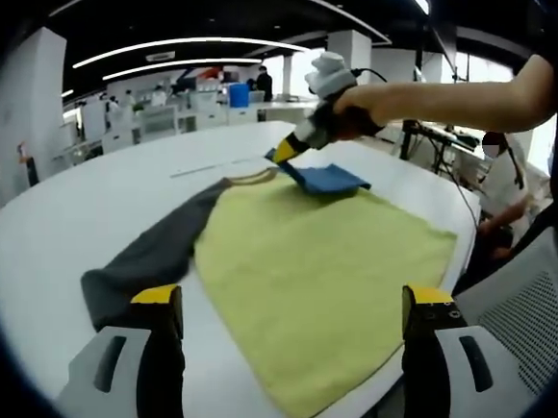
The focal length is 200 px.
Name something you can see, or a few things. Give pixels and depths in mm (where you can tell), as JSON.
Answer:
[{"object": "grey sleeve", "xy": [148, 259], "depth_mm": 231}, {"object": "blue sleeve", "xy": [326, 178], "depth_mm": 460}, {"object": "mesh chair", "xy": [543, 312]}, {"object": "round white table", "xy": [52, 216]}, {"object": "yellow shirt", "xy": [311, 274], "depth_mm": 234}]

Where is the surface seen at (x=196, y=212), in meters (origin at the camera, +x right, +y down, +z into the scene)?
(-0.138, 0.007, 0.324)

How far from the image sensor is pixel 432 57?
2.502 metres

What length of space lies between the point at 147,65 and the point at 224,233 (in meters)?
6.959

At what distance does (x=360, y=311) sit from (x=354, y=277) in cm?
5.0

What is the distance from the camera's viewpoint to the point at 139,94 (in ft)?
13.996

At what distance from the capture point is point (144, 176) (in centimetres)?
48.4

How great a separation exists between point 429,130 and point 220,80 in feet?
19.349

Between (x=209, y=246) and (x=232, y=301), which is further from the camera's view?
(x=209, y=246)

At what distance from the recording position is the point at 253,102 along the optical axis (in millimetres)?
3491

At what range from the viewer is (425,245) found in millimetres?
264

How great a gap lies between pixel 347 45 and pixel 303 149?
4580 mm

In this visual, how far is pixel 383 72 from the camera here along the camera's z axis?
11.869ft

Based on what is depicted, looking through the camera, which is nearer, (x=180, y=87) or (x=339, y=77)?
(x=339, y=77)

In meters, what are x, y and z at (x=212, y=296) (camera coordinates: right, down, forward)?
(-0.075, 0.097, 0.203)

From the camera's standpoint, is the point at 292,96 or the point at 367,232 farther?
the point at 292,96

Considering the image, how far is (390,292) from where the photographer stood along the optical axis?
0.203 meters

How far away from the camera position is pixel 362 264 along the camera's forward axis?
244mm
